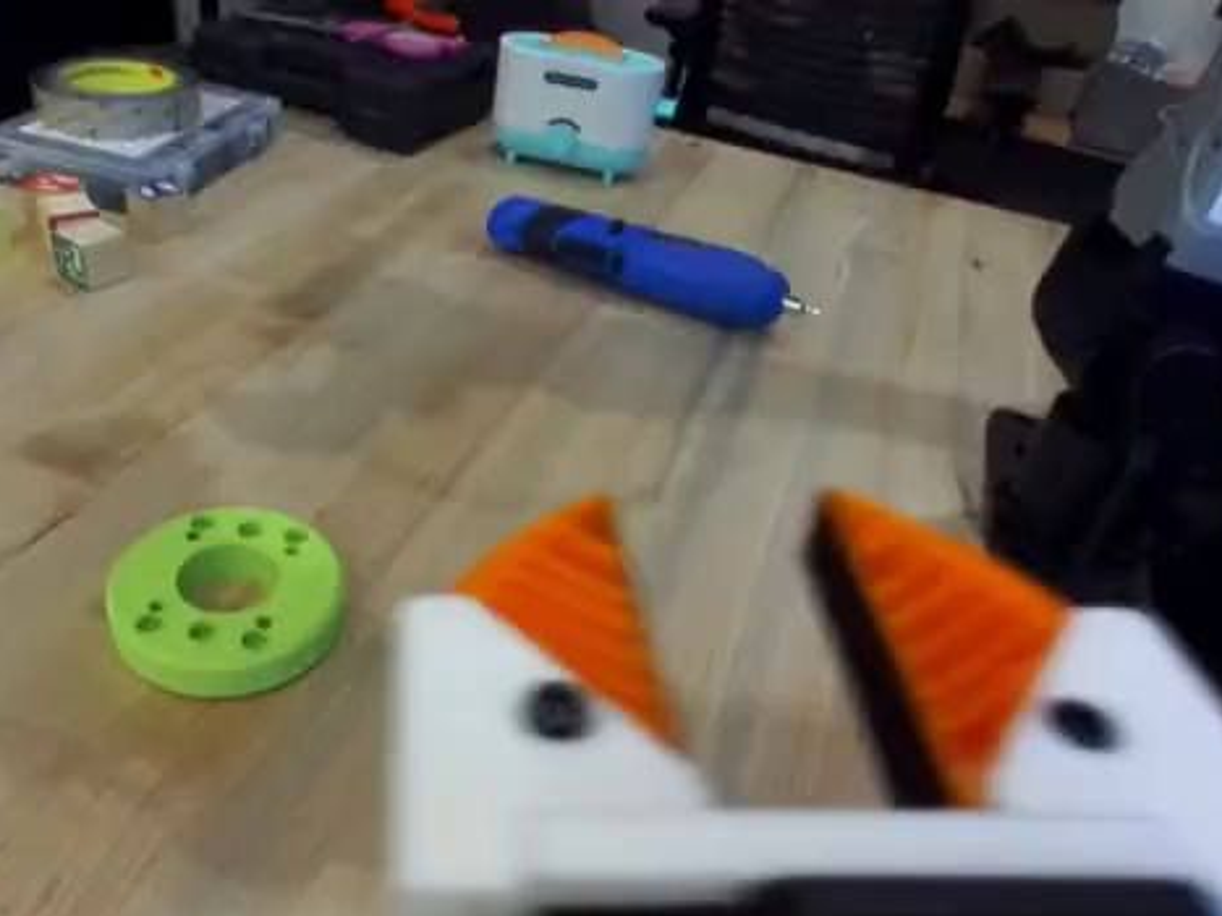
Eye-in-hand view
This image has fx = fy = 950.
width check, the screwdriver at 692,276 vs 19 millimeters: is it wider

Yes

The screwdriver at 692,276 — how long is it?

222 millimeters

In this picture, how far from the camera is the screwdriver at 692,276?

596 millimeters

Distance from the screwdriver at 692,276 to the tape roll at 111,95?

412 millimeters

